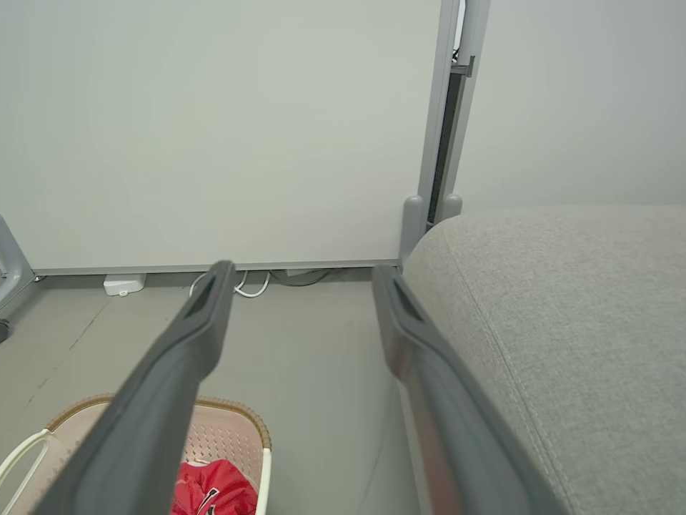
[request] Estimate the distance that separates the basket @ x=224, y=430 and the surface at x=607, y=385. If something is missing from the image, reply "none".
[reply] 41.4 centimetres
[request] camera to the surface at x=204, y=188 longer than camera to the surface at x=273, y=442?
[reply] yes
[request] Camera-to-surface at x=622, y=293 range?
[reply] 29.8 centimetres
